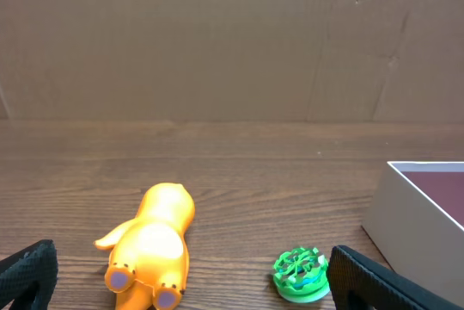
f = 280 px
1. Imagine a barrier running down the left edge of the frame. Which would be nearer to it sideways, the green disc toy at (x=301, y=265) or the orange plush toy at (x=146, y=275)?
The orange plush toy
2. Which direction, right or left, would you tug the orange plush toy at (x=146, y=275) to get it farther from the middle of the image?
Left
